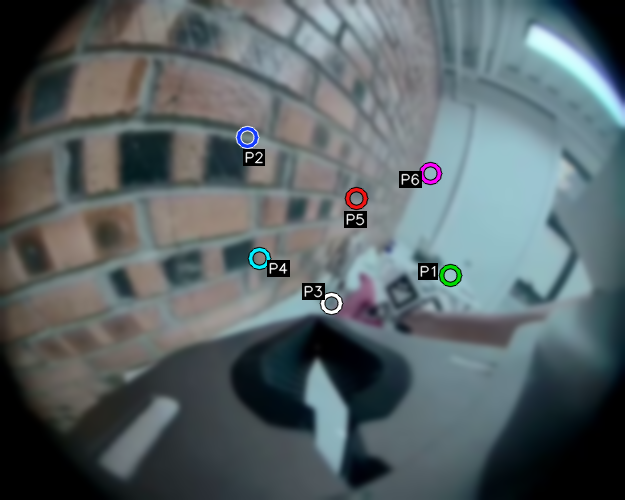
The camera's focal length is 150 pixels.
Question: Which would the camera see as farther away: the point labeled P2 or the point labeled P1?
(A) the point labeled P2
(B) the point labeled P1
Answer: (B) the point labeled P1

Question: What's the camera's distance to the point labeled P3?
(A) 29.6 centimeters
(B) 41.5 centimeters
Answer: (B) 41.5 centimeters

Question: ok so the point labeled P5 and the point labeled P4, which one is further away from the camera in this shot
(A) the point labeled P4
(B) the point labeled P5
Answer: (B) the point labeled P5

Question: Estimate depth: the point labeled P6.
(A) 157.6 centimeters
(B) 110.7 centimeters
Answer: (B) 110.7 centimeters

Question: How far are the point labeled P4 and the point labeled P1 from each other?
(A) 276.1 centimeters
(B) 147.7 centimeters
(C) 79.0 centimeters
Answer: (B) 147.7 centimeters

